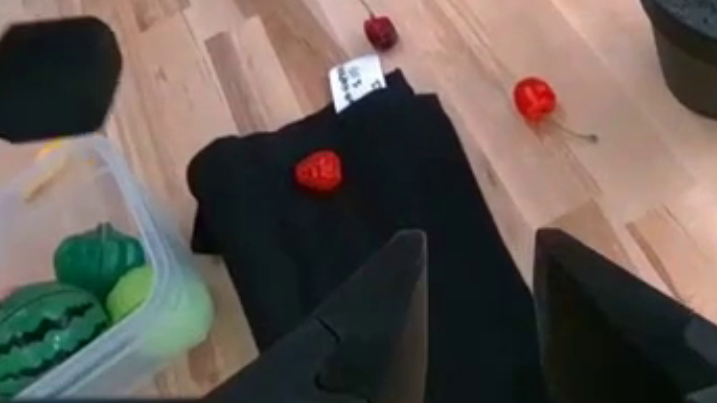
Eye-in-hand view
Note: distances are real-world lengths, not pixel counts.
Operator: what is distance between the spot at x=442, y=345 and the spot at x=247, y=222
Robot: Just about 5.2 inches.
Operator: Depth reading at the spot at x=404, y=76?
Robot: Estimated at 17.3 inches.
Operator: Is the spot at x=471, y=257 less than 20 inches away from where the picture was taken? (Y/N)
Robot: Y
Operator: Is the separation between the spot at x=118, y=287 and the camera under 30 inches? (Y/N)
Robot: Y
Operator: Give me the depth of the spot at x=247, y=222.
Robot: Approximately 15.7 inches.
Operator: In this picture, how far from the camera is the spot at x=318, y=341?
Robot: 2.8 inches.
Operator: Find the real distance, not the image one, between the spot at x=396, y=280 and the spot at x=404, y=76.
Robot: About 14.4 inches apart.
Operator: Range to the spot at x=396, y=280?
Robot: 3.4 inches from the camera.
